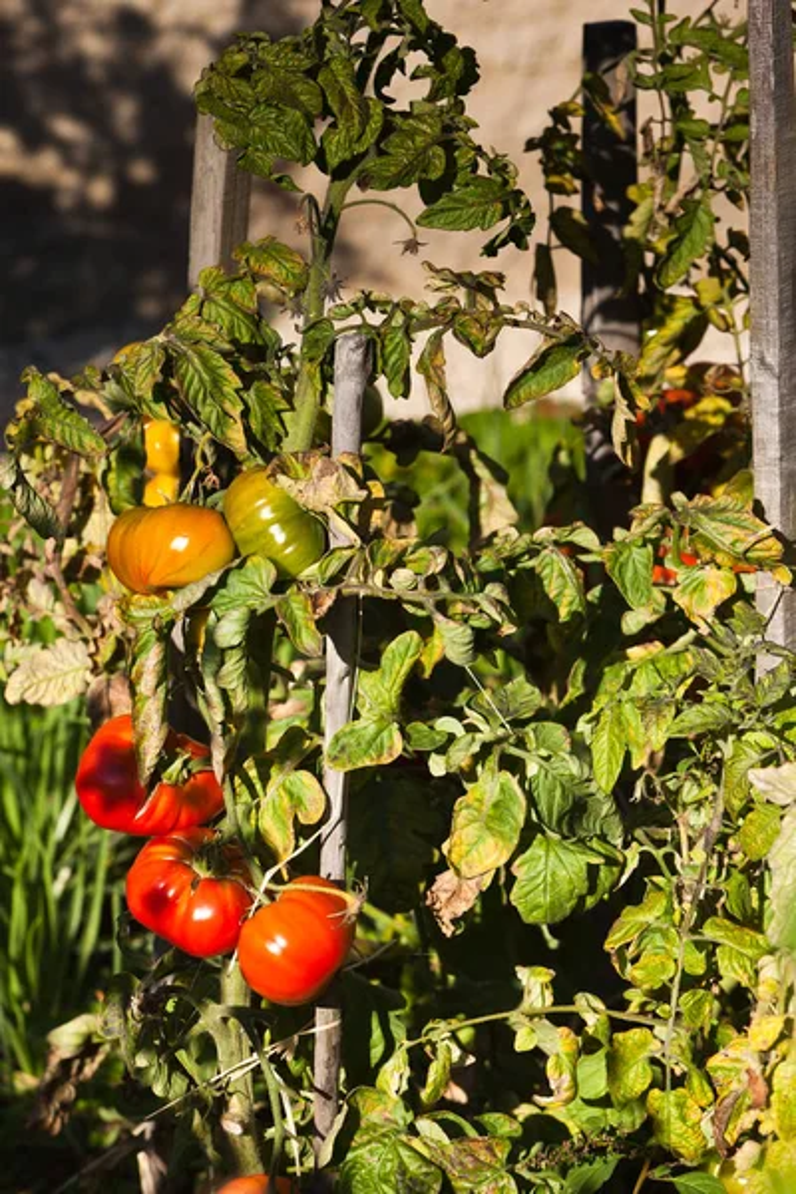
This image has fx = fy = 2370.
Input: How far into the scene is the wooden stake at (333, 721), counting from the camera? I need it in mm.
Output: 1448
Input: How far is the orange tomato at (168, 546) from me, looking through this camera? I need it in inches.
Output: 55.7
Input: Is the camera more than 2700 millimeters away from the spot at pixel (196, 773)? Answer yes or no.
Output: no
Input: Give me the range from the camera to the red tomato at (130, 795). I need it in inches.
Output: 58.6
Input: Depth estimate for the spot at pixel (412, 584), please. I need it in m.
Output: 1.380
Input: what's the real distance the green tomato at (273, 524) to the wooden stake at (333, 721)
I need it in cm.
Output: 12.7
